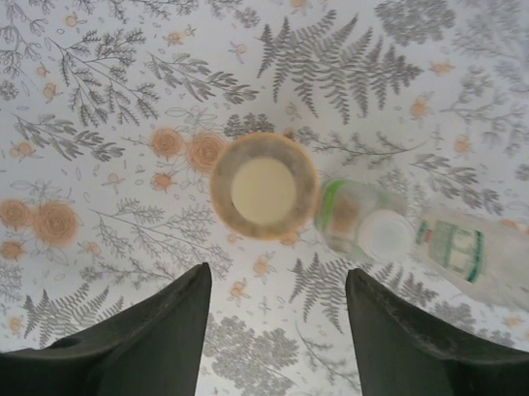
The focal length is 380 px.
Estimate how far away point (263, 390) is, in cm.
42.5
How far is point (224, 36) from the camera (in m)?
0.359
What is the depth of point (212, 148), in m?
0.377
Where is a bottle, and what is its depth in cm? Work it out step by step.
Location: (498, 264)
Endpoints: (494, 304), (522, 232)
Apparent span = √((522 − 494)² + (304 − 232)²) = 77 px
Physical span ≈ 5.5 cm
Distance = focal length × physical span ÷ apparent span = 380 × 5.5 ÷ 77 = 27.1 cm
